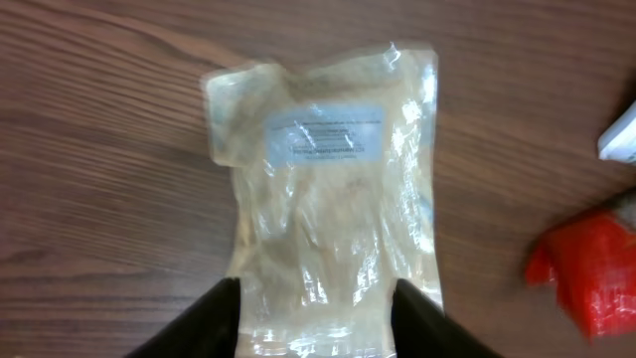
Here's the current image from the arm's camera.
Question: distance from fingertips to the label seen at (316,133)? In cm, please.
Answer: About 13.3 centimeters straight-line.

